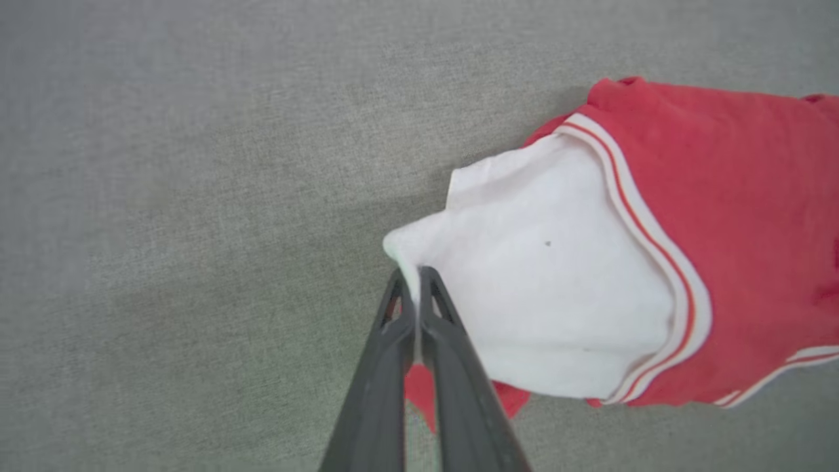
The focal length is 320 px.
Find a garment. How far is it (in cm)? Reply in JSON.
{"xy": [674, 294], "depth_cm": 15.1}
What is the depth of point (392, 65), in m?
0.195
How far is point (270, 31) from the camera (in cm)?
19.8
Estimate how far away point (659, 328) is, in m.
0.149
